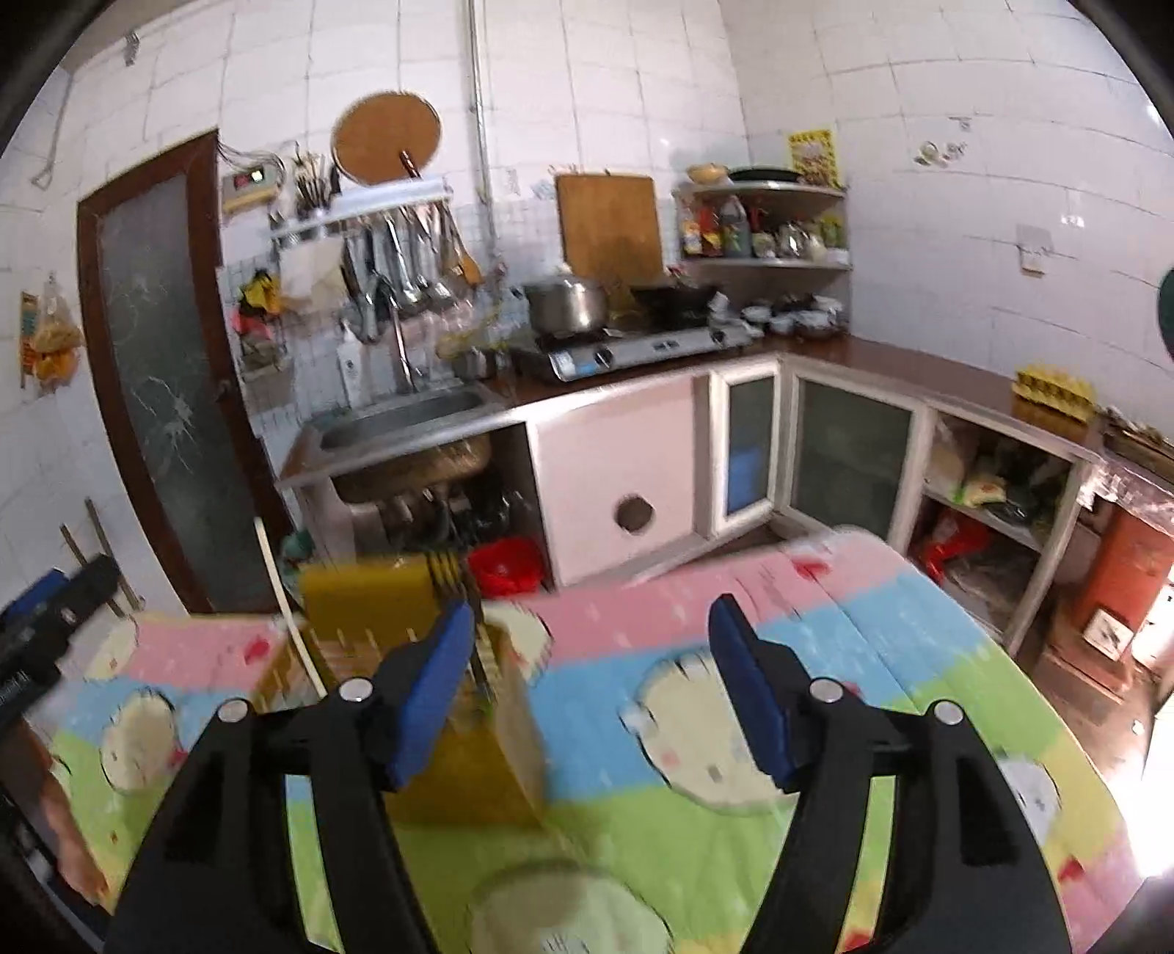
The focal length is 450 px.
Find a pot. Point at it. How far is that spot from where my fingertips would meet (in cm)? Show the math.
Where the fingertips would meet: at (592, 606), depth: about 12.9 cm
Pot: at (569, 306), depth: about 120.7 cm
Forward = object depth - fingertip depth = 120.7 - 12.9 = 107.8 cm
Right of the fingertips: about -5.7 cm
Down from the fingertips: about -53.0 cm
Straight-line distance = sqrt(forward^2 + right^2 + down^2) = sqrt(107.8^2 + (-5.7)^2 + (-53.0)^2) = 120.3 cm
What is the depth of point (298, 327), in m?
1.185
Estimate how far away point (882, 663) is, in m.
0.289
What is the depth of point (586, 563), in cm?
138.9
